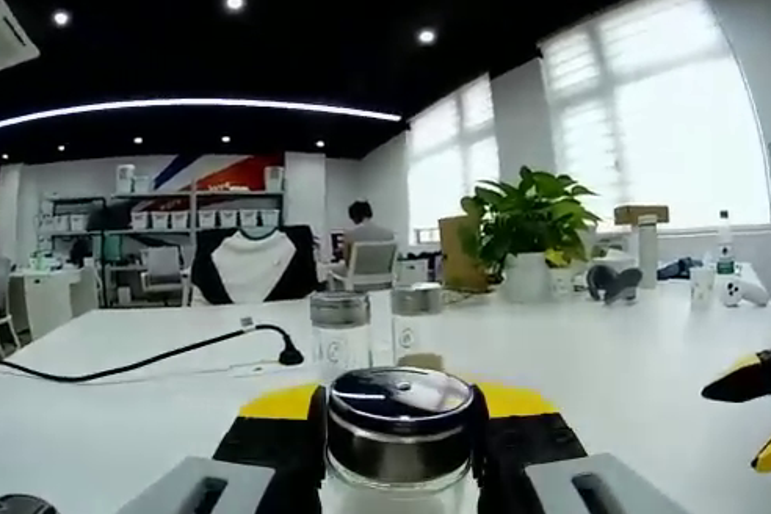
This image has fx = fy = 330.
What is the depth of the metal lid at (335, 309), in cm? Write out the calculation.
Real span ≈ 5.0 cm
Edge pixels: (311, 309), (369, 309)
Span in pixels = 369 − 311 = 58 px
Distance from the camera = focal length × real span / span in pixels = 330 × 5.0 / 58 = 28.4 cm
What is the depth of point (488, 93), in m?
3.091
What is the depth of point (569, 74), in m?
2.220
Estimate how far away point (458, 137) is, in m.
3.557
